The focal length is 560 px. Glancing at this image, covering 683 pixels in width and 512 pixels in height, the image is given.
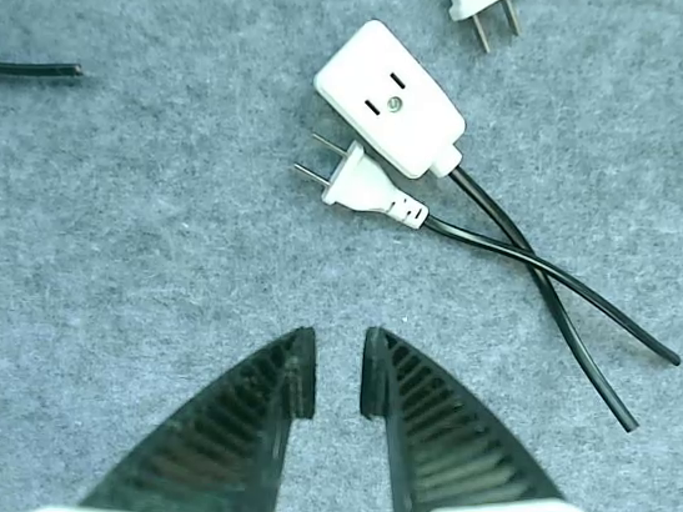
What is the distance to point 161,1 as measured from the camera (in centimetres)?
19.4

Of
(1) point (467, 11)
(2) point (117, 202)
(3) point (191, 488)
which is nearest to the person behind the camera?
(3) point (191, 488)

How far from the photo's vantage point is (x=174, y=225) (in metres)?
0.214

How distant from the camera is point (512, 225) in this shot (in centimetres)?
21.6

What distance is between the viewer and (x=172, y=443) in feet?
0.299

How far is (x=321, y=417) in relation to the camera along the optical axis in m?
0.240

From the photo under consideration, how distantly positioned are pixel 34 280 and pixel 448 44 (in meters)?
0.178

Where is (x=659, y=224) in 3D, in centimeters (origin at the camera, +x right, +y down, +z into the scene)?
(12.8, -1.3, 22.3)

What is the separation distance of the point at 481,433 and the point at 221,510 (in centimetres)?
4.4

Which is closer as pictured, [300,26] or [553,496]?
[553,496]

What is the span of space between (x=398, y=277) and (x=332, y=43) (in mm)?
92

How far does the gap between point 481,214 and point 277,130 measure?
85 millimetres

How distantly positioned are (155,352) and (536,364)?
157mm

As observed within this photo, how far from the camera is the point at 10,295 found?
220mm

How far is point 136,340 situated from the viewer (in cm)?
22.7

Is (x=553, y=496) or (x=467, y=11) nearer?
(x=553, y=496)

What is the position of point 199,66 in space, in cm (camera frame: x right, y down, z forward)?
(-5.0, -6.7, 19.9)

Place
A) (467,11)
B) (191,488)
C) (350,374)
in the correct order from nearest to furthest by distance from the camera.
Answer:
(191,488) < (467,11) < (350,374)

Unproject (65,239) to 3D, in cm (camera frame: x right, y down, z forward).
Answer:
(-10.3, -0.6, 21.4)

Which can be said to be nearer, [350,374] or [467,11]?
[467,11]

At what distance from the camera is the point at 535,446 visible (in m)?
0.249

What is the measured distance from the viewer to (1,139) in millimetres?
203

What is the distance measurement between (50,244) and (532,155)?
18.5 cm
